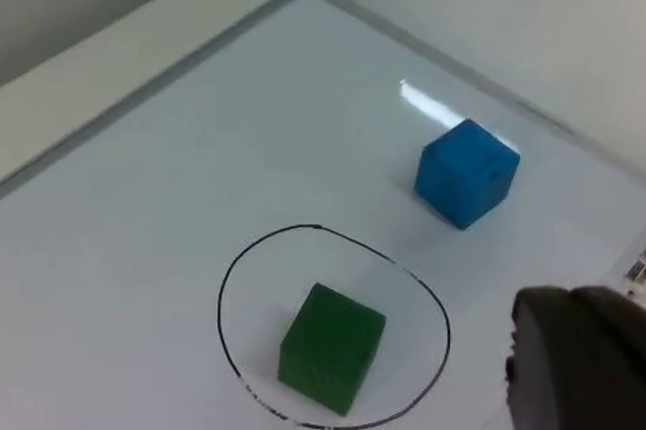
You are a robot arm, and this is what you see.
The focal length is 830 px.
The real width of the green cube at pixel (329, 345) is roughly 5.1cm.
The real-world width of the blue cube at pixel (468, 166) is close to 7.0cm.
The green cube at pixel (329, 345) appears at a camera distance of 49.5cm.
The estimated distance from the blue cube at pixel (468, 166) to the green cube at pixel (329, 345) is 17.3cm.
